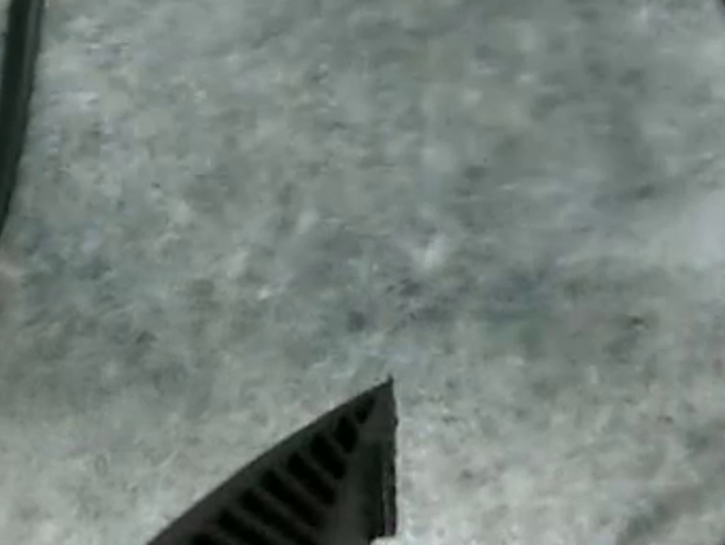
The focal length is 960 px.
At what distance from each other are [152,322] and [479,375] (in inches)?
2.16

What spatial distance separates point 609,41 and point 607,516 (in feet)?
0.25

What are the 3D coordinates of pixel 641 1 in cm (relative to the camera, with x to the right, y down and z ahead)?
(4.2, -4.1, 14.3)

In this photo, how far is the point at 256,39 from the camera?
6.08 inches

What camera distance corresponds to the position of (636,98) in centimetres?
14.4

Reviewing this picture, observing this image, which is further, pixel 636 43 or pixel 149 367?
pixel 149 367

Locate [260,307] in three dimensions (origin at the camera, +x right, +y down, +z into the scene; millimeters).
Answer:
(-17, 6, 159)

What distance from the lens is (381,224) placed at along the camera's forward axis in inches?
6.04

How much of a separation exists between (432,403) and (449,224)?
0.097 feet

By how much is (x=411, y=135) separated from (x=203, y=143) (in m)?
0.03

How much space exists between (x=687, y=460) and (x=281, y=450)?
0.239ft

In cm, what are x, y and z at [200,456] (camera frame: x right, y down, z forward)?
(-2.7, 3.1, 16.5)

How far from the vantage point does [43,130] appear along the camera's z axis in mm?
163

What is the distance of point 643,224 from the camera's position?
0.15 m

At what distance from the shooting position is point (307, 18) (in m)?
0.15

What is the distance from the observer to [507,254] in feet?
0.49

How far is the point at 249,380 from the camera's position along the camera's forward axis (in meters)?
0.16

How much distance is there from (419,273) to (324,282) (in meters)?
0.02

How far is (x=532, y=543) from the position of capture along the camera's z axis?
0.16 metres
